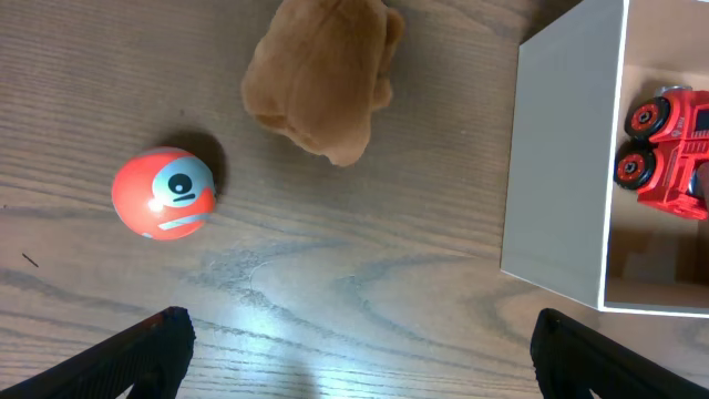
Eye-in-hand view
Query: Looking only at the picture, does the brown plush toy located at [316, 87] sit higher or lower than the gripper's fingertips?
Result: Higher.
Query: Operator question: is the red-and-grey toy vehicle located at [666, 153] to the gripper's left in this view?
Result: No.
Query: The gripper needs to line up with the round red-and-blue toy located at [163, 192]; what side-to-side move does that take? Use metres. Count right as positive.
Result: -0.112
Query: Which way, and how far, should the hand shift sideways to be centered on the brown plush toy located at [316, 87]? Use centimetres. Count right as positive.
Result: -2.3
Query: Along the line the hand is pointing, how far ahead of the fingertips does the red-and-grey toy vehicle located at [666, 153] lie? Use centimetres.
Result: 18.4
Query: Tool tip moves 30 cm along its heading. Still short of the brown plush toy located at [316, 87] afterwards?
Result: No.
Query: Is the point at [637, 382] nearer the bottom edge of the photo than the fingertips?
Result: Yes.
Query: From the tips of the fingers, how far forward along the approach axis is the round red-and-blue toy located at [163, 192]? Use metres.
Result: 0.117
